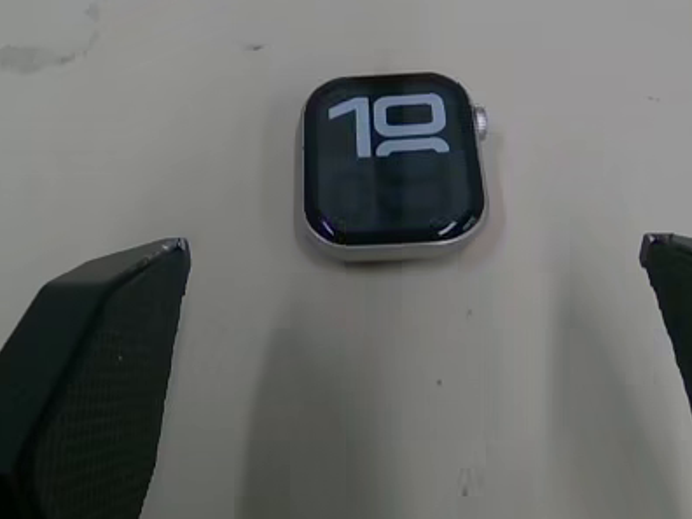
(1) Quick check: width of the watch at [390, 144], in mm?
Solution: The watch at [390, 144]: about 34 mm.
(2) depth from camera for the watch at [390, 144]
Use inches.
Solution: Approximately 5.2 in.
